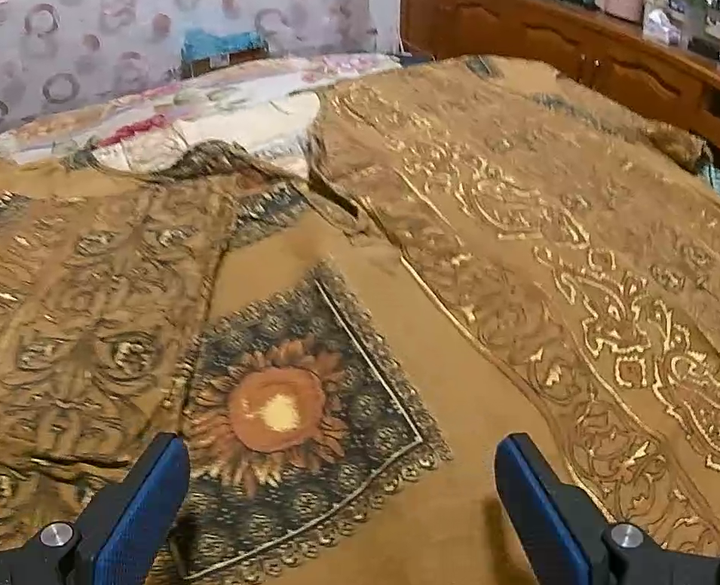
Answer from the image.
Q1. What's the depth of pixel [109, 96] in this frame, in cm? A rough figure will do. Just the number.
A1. 160

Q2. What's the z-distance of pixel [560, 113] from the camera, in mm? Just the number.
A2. 327

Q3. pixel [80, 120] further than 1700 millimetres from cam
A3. No

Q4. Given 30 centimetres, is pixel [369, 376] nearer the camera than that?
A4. Yes

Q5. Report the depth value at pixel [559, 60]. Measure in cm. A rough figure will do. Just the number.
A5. 130

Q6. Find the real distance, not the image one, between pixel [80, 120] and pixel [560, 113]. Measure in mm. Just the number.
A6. 1160

